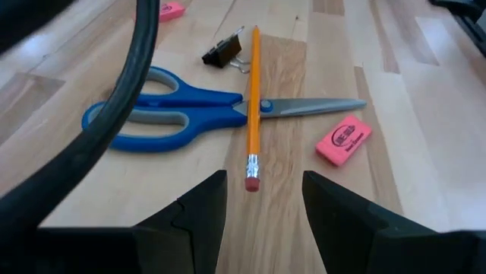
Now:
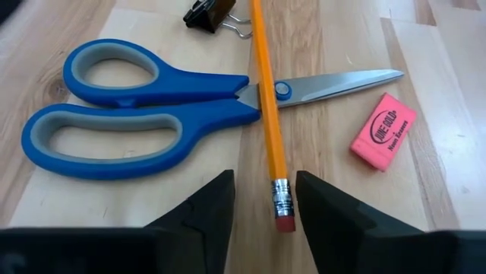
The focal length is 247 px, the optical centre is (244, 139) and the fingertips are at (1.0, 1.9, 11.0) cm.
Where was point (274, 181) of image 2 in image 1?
[249, 155]
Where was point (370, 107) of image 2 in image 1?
[336, 123]
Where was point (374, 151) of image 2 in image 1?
[334, 151]
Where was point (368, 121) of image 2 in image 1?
[331, 131]
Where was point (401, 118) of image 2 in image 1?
[358, 131]
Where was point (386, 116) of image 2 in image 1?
[346, 128]
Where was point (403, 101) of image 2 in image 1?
[364, 121]
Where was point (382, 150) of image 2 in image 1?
[340, 151]
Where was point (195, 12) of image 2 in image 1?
[210, 53]
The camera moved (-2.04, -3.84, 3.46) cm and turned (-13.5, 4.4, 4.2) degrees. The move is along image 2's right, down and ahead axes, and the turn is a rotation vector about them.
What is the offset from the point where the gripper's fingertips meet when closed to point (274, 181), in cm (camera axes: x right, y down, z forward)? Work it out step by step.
Match in image 1: (249, 155)
Lens distortion: small
Corrected for the turn = (249, 155) rotated by (13.5, -4.4, -4.2) degrees = (229, 97)
Parallax in y = 97 - 181 = -84 px
Pixels from centre = 97 - 139 = -42 px
Depth = (focal length * move down - pixels from centre * move ahead) / parallax = (247 * (-3.84) - (-42) * 3.46) / (-84) = (-948.48 - (-145.32)) / (-84) = -803.16 / (-84) = 9.6 cm
Right of the camera = (x - centre x) * depth / focal length = (274 - 244) * 9.6 / 247 = 1.2 cm
Down from the camera = (y - centre y) * depth / focal length = (181 - 139) * 9.6 / 247 = 1.6 cm
From the fingertips = (right, down, depth) - fingertips = (1.2, 1.6, 9.6) - (1.0, 1.9, 11.0) = (0.2, -0.3, -1.4) cm
Between the fingers? yes
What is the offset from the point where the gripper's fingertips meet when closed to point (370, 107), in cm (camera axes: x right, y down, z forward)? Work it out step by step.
Match in image 1: (336, 123)
Lens distortion: small
Corrected for the turn = (336, 123) rotated by (13.5, -4.4, -4.2) degrees = (315, 57)
Parallax in x = 315 - 370 = -55 px
Pixels from centre = 315 - 244 = 71 px
Depth = (focal length * move right - pixels from centre * move ahead) / parallax = (247 * (-2.04) - 71 * 3.46) / (-55) = (-503.88 - 245.66) / (-55) = -749.54 / (-55) = 13.6 cm
Right of the camera = (x - centre x) * depth / focal length = (370 - 244) * 13.6 / 247 = 6.9 cm
Down from the camera = (y - centre y) * depth / focal length = (107 - 139) * 13.6 / 247 = -1.8 cm
From the fingertips = (right, down, depth) - fingertips = (6.9, -1.8, 13.6) - (1.0, 1.9, 11.0) = (5.9, -3.7, 2.6) cm
Between the fingers? no
